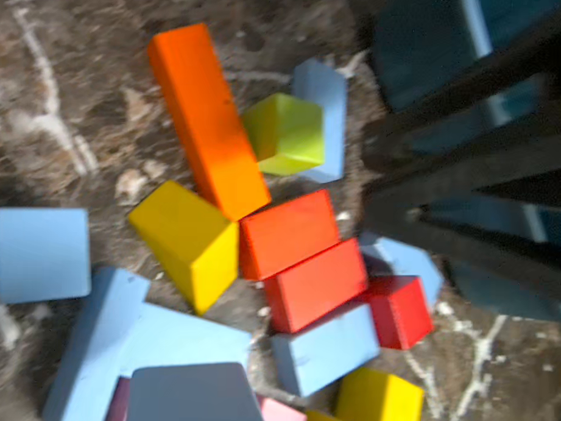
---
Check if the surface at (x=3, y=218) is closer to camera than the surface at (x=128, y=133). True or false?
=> true
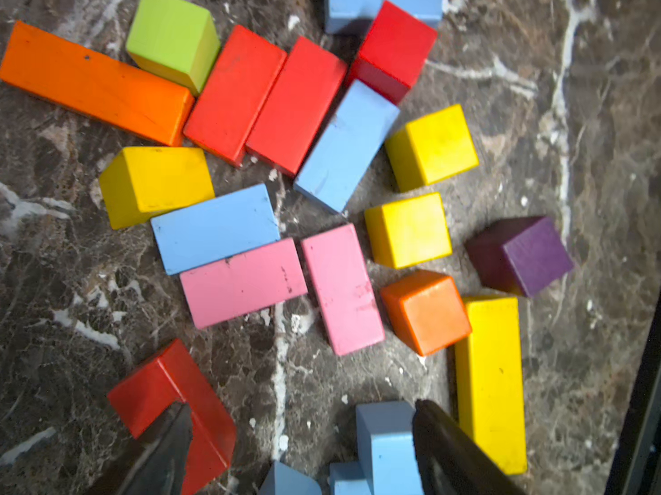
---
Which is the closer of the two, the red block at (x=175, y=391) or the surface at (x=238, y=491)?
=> the red block at (x=175, y=391)
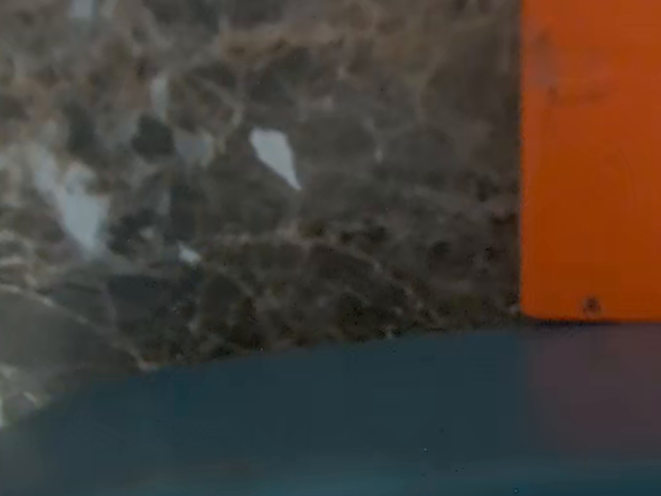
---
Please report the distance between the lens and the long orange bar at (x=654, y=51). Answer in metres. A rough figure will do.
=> 0.07 m
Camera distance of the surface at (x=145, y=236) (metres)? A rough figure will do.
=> 0.11 m
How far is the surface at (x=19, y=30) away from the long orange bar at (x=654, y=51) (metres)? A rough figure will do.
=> 0.08 m
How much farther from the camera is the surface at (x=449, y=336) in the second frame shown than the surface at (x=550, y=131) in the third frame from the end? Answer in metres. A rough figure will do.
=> 0.05 m
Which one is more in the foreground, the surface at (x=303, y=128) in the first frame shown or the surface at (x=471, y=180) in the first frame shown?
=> the surface at (x=471, y=180) in the first frame shown
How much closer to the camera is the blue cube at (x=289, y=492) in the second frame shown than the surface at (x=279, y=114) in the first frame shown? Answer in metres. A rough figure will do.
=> 0.05 m
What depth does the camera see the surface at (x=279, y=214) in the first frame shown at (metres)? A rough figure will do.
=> 0.21 m
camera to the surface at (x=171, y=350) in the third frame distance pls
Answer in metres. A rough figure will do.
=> 0.12 m
